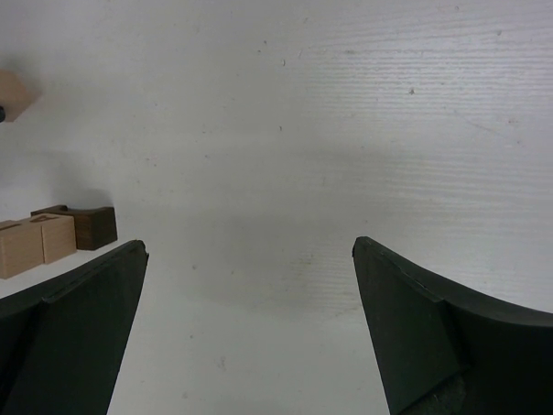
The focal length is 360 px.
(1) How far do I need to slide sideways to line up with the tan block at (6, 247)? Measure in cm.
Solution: left 15.6
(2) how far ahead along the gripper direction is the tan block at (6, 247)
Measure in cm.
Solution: 4.2
